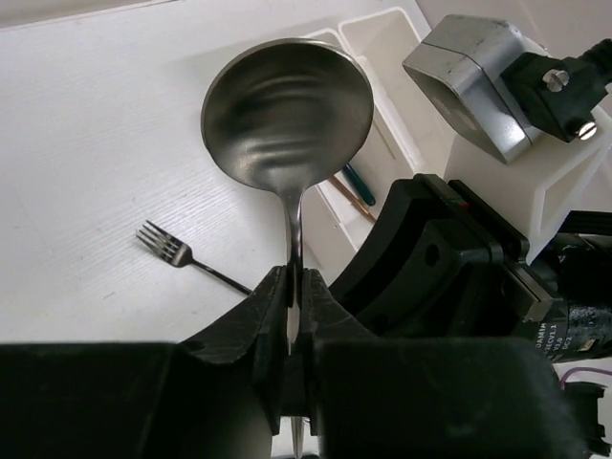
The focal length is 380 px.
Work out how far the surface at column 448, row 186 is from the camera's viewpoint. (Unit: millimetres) 155 millimeters, roughly.
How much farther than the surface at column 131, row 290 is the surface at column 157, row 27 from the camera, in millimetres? It's 69 millimeters farther away.
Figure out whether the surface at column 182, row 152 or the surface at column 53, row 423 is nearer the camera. Going with the surface at column 53, row 423.
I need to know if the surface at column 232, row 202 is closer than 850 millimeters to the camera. Yes
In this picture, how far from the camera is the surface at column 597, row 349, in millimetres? I'd estimate 154 millimeters.
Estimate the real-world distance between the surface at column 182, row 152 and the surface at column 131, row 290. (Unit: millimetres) About 160 millimeters apart.
